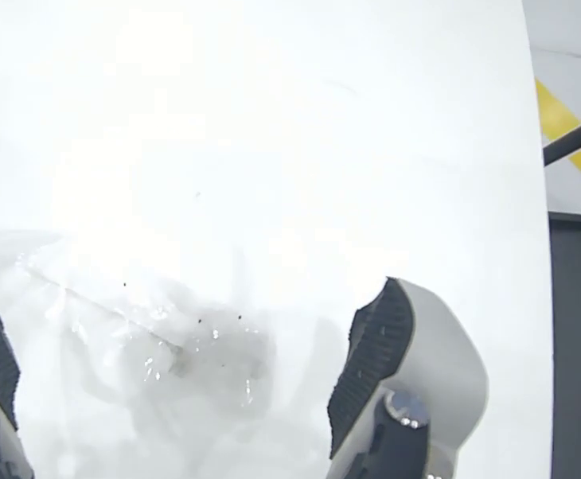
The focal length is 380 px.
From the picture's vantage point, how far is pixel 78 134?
0.17m

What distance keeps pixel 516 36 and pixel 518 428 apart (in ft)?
0.64

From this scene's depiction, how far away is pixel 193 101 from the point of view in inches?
7.19

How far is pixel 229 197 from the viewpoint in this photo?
177 millimetres

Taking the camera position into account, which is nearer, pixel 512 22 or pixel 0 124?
pixel 0 124

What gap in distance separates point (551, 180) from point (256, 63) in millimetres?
961

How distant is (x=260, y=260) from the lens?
0.573 feet

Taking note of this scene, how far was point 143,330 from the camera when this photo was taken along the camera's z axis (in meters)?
0.16

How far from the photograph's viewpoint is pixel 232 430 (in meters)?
0.16

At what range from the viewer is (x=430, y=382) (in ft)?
0.27

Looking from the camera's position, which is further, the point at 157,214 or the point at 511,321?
the point at 511,321

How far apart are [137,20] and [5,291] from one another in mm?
147

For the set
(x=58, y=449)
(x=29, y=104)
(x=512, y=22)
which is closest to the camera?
(x=58, y=449)

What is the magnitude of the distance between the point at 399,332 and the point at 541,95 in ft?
3.66

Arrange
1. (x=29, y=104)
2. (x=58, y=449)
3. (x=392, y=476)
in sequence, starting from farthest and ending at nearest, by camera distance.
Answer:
1. (x=29, y=104)
2. (x=58, y=449)
3. (x=392, y=476)

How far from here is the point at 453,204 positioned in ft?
0.66

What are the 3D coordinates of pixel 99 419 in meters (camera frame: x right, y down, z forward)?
(-0.083, 0.079, 0.145)

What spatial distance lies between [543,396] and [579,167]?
97.5 centimetres

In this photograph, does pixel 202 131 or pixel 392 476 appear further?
pixel 202 131

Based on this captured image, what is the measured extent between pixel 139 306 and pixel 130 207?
0.151 ft

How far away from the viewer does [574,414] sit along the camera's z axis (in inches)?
31.22

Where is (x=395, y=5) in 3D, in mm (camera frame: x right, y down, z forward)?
(51, -117, 217)

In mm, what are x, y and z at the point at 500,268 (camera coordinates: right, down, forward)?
(96, 14, 199)
